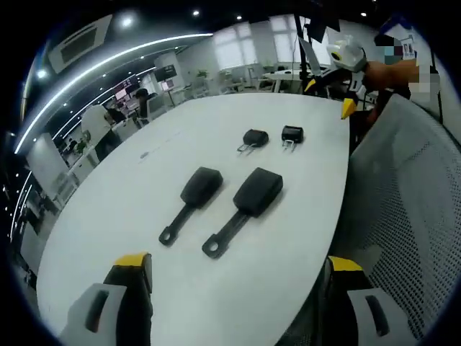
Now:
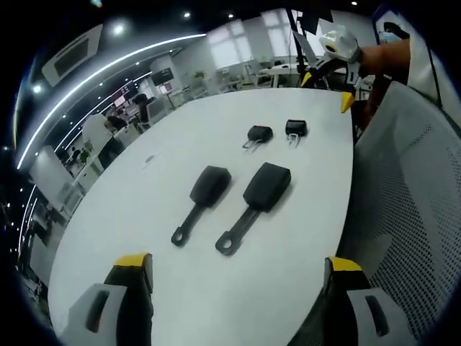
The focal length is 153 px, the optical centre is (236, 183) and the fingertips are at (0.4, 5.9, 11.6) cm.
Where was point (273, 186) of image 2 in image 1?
[264, 192]
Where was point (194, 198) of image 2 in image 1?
[184, 198]
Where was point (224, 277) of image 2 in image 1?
[209, 279]
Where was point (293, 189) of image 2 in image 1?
[284, 196]
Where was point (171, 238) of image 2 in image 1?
[159, 237]
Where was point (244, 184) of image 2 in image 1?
[235, 187]
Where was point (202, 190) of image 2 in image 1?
[193, 191]
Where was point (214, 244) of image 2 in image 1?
[201, 246]
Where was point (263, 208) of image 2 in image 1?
[253, 213]
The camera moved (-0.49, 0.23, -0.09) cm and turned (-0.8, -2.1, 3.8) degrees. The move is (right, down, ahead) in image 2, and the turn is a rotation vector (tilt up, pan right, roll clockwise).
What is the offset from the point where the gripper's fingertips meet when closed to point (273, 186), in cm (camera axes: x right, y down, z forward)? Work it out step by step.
Match in image 1: (264, 192)
Lens distortion: small
Without the rotation = (264, 192) rotated by (0.8, 2.1, -3.8) degrees = (270, 188)
Parallax in x = 270 - 273 = -3 px, too small to triangulate
Estimated depth ≈ 21.6 cm
Right of the camera ≈ 5.4 cm
Down from the camera ≈ 0.5 cm
From the fingertips = (right, down, depth) - fingertips = (5.4, 0.5, 21.6) - (0.4, 5.9, 11.6) = (5.0, -5.4, 10.0) cm
Between the fingers? no
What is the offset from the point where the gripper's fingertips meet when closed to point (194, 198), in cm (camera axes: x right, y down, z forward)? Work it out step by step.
Match in image 1: (184, 198)
Lens distortion: small
Without the rotation = (184, 198) rotated by (0.8, 2.1, -3.8) degrees = (191, 199)
Parallax in x = 191 - 194 = -3 px, too small to triangulate
Estimated depth ≈ 25.1 cm
Right of the camera ≈ -7.2 cm
Down from the camera ≈ 2.6 cm
From the fingertips = (right, down, depth) - fingertips = (-7.2, 2.6, 25.1) - (0.4, 5.9, 11.6) = (-7.6, -3.3, 13.5) cm
Between the fingers? no
